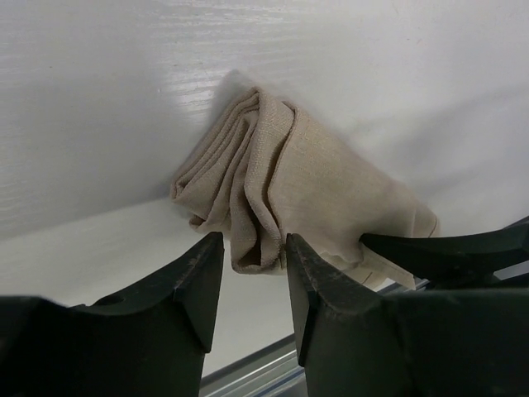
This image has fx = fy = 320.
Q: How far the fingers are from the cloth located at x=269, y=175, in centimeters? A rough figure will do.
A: The Euclidean distance from the gripper fingertips to the cloth located at x=269, y=175 is 3 cm.
